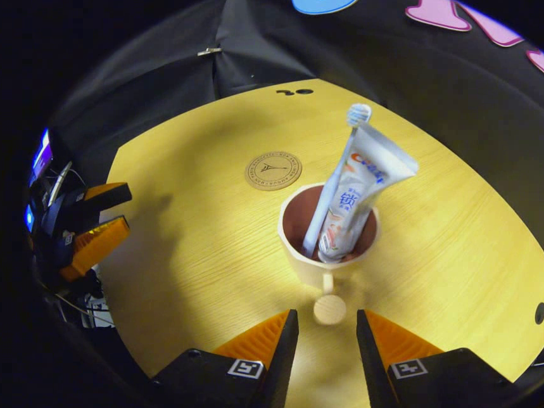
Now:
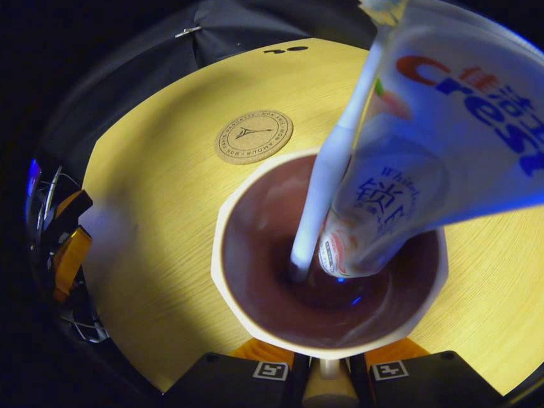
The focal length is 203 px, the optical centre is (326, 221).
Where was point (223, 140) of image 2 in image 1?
[251, 171]
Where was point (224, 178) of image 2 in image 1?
[253, 198]
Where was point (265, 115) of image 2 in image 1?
[282, 156]
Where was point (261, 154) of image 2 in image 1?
[280, 185]
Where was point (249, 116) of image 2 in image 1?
[270, 155]
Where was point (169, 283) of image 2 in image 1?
[199, 270]
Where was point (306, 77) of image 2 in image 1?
[314, 124]
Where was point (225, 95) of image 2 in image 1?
[249, 132]
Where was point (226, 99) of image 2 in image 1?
[250, 136]
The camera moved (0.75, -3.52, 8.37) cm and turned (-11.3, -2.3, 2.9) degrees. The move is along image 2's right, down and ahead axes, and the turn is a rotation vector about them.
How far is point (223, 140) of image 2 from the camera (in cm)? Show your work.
Same point in image 1: (251, 171)
Lens distortion: too large to triangulate
Depth by eye ≈ 20.7 cm
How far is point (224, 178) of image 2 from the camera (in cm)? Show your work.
Same point in image 1: (253, 198)
Lens distortion: too large to triangulate
Depth by eye ≈ 18.7 cm
